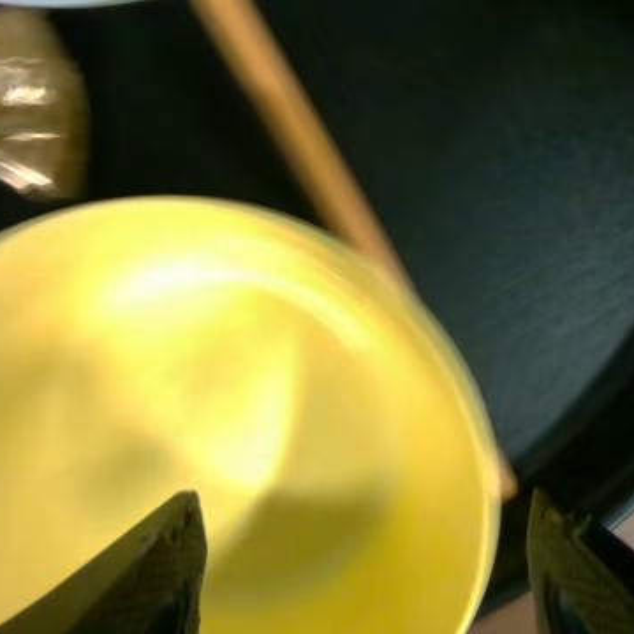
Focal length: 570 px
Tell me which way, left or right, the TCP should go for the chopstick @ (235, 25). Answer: Left, judging by the image.
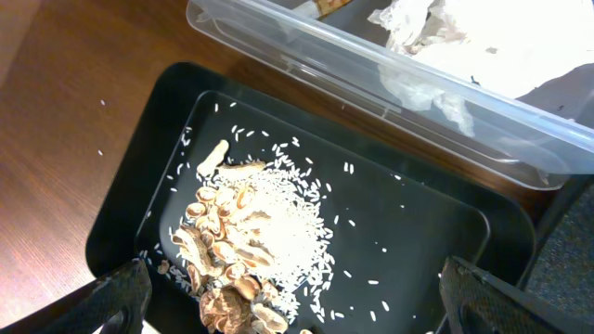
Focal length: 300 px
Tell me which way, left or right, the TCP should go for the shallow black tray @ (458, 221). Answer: Right, judging by the image.
